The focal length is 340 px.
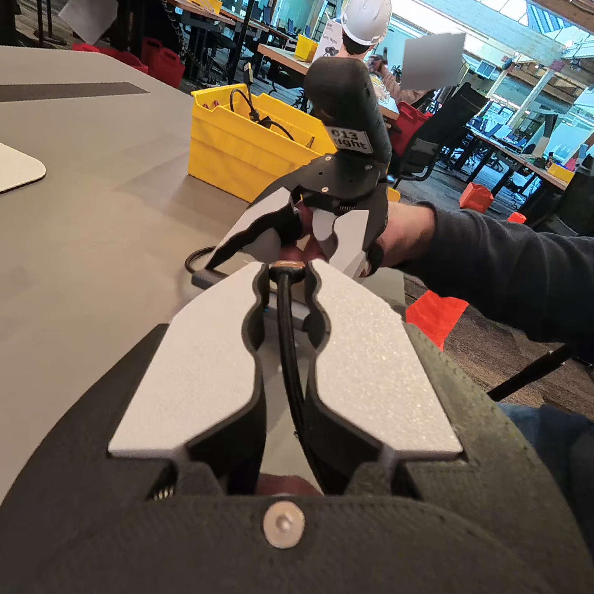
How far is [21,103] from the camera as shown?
16.57 inches

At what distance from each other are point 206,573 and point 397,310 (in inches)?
15.40

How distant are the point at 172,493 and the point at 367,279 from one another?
1.303ft

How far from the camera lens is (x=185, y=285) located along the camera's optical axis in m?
0.297

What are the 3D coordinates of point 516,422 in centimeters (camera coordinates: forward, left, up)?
(39.2, -24.8, -14.2)

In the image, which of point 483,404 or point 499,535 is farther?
point 483,404

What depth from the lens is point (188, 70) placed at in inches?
148.99

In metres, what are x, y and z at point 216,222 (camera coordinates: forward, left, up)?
(0.396, 0.098, 0.090)

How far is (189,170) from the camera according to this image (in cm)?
45.3

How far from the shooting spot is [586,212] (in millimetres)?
2112

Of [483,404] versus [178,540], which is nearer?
[178,540]

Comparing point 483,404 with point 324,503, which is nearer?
point 324,503

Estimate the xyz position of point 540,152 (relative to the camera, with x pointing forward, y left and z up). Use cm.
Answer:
(419.5, -297.4, 178.1)

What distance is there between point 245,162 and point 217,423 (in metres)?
0.418

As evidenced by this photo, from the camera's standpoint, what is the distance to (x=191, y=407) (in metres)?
0.070

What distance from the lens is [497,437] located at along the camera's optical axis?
6.6 cm

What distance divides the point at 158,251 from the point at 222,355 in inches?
10.52

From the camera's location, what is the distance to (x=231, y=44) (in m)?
4.048

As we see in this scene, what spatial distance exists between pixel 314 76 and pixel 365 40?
1644mm

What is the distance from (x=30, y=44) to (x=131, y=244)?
323.1 cm

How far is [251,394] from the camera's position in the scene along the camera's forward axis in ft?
0.240
